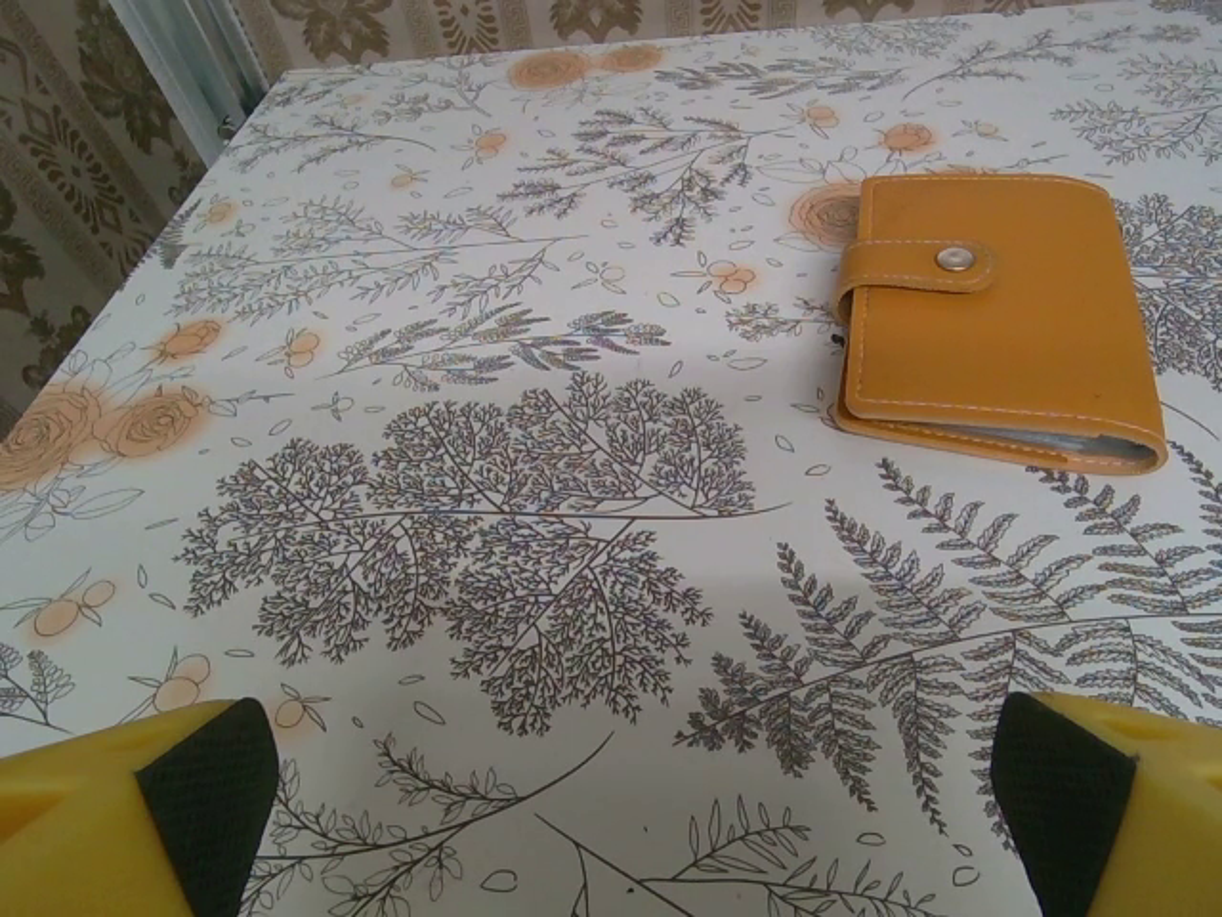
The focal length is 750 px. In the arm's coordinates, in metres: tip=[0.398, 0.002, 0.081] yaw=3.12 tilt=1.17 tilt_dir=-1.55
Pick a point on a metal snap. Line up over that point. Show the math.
Metal snap: pixel (949, 256)
Where the gripper would land: (665, 858)
Gap right in the image ≈ 0.087 m
Gap up in the image ≈ 0.139 m
Image right, in the arm's axes = (cos(yaw), sin(yaw)) = (cos(3.12), sin(3.12)) = (-1.000, 0.022)
Image up, in the arm's axes = (-sin(yaw), cos(yaw)) = (-0.022, -1.000)
Move = gap right · image right + gap up · image up = 0.087 · (-1.000, 0.022) + 0.139 · (-0.022, -1.000) = (-0.090, -0.137) m
New position = tip + move = (0.398, 0.002) + (-0.090, -0.137) = (0.308, -0.135) m
Distance to move = √((-0.090)² + (-0.137)²) = 0.164 m
Lined up to begin with (within 0.02 m)? 0.164 ≥ 0.02, so no
